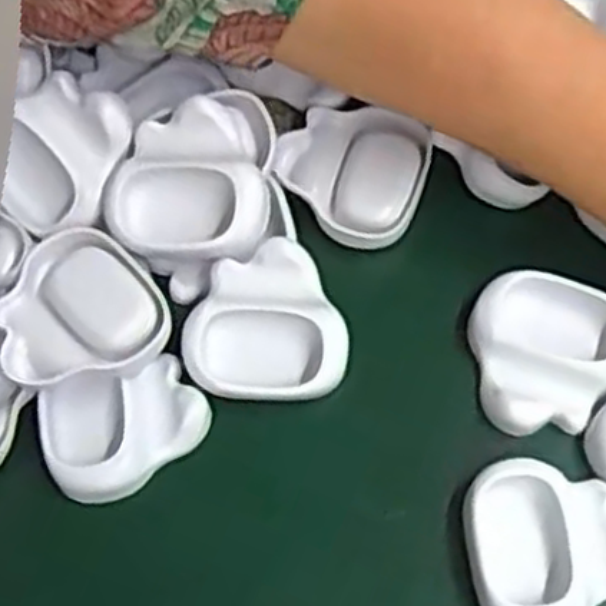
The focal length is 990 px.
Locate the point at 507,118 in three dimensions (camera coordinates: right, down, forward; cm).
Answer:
(7.1, -6.4, 35.4)

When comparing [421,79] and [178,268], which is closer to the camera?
[421,79]

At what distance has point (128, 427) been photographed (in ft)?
1.202

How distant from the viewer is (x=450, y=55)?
0.348 metres

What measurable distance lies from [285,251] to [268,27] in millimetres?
82

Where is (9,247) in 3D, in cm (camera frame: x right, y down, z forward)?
(-11.7, -2.2, 39.5)

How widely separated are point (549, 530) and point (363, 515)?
67 millimetres

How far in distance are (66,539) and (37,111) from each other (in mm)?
166

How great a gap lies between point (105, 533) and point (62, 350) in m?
0.070

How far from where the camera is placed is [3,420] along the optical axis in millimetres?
372

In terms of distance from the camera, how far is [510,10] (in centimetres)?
34.4

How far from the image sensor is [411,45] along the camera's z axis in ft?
1.144

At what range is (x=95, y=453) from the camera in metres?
0.364

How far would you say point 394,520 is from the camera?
1.188ft

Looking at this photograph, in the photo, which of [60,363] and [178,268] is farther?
[178,268]

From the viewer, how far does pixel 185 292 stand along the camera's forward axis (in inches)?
15.77

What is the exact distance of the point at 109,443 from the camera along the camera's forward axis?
1.201 ft

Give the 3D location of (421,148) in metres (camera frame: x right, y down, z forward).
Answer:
(0.049, -0.064, 0.420)

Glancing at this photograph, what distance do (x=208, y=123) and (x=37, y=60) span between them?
0.078m

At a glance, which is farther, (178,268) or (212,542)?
(178,268)

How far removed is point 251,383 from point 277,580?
0.075 m
